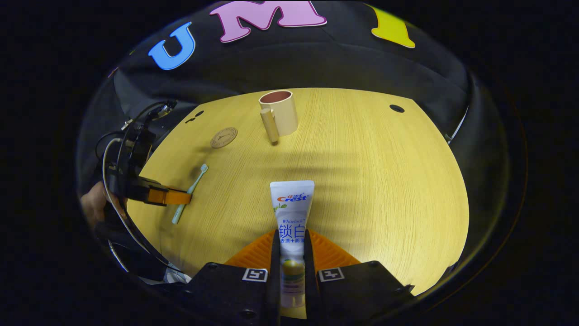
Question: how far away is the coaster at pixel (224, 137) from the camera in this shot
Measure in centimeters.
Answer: 39.4

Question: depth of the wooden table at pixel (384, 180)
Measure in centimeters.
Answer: 22.7

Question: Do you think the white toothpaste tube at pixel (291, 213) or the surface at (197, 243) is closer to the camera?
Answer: white toothpaste tube at pixel (291, 213)

